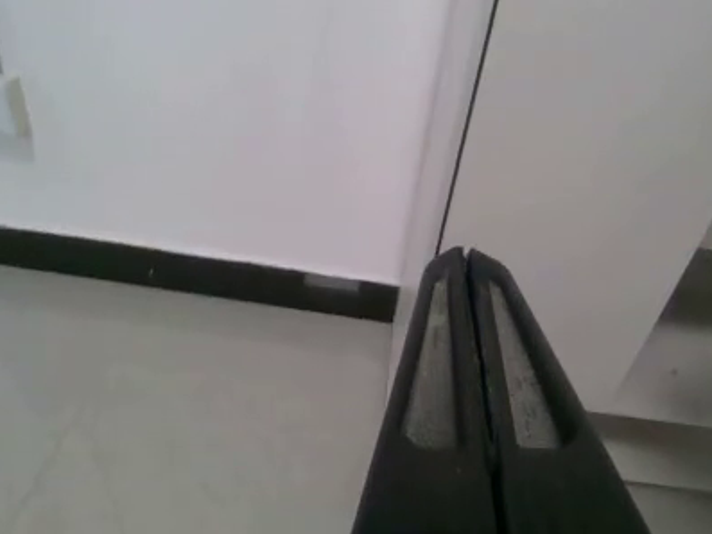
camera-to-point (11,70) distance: 64 cm.
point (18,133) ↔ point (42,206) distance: 9 cm.
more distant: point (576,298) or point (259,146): Point (259,146).
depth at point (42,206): 72 cm.
